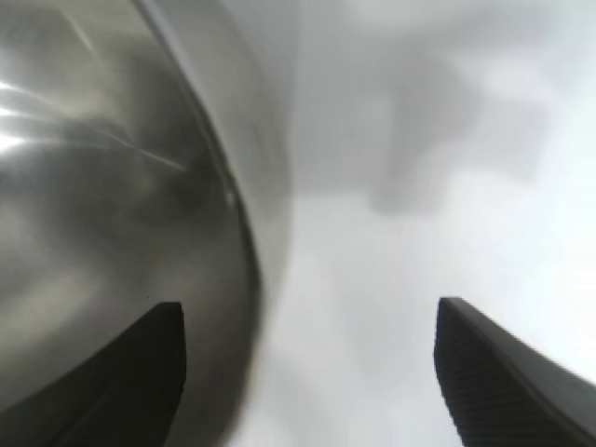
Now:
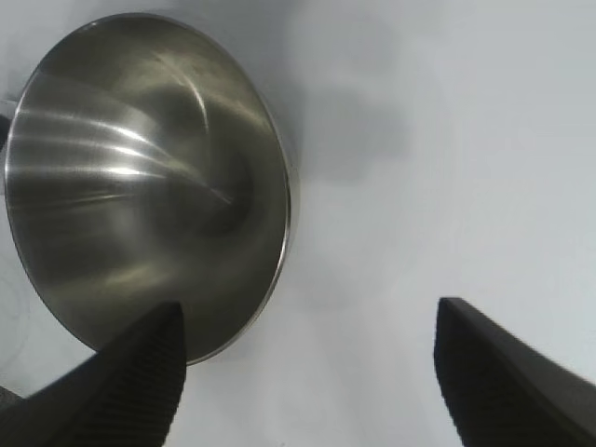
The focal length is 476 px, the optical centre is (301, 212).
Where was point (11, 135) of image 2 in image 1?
out of view
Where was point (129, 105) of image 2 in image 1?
out of view
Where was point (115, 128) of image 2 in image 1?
out of view
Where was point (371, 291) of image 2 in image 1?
[417, 311]
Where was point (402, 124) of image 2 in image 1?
[490, 24]
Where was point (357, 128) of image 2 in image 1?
[396, 36]
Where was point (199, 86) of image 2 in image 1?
out of view
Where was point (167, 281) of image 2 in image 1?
[95, 300]
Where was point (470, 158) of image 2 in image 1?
out of view
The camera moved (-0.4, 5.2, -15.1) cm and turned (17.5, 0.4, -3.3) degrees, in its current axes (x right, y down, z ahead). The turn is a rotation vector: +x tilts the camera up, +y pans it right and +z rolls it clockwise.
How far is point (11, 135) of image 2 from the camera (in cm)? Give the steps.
Match in image 1: out of view, so can't triangulate
Estimated depth ≈ 30.2 cm
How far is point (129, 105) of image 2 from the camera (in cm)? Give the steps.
Match in image 1: out of view, so can't triangulate
Estimated depth ≈ 35.0 cm
